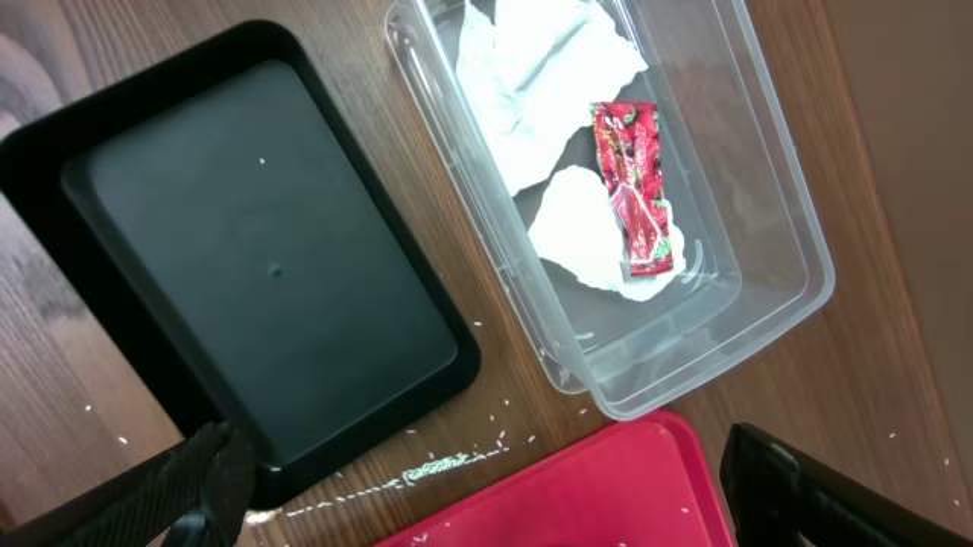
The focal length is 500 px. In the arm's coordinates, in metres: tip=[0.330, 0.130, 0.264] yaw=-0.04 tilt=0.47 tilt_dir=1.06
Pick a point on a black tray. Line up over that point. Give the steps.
Black tray: at (193, 190)
Spot straight below the gripper: (401, 302)
Gap right in the image: about -0.138 m
Gap up in the image: about 0.077 m
Image right, in the arm's axes = (cos(yaw), sin(yaw)) = (cos(-0.04), sin(-0.04)) = (0.999, -0.040)
Image up, in the arm's axes = (-sin(yaw), cos(yaw)) = (0.040, 0.999)
Move = gap right * image right + gap up * image up = -0.138 * (0.999, -0.040) + 0.077 * (0.040, 0.999) = (-0.135, 0.082) m
New position = tip + move = (0.330, 0.130) + (-0.135, 0.082) = (0.195, 0.212) m
Distance to move = sqrt((-0.135)^2 + 0.082^2) = 0.158 m
Already lined up (within 0.02 m)? 0.158 >= 0.02, so no
